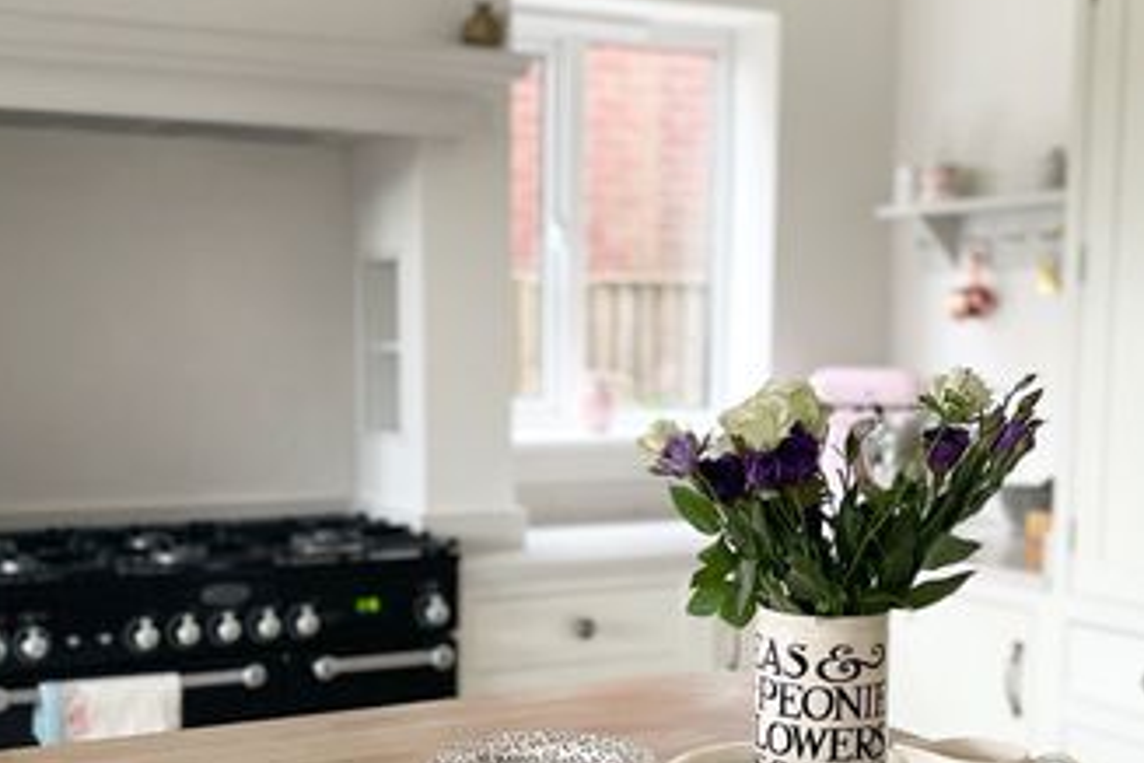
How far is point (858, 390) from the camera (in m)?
4.172
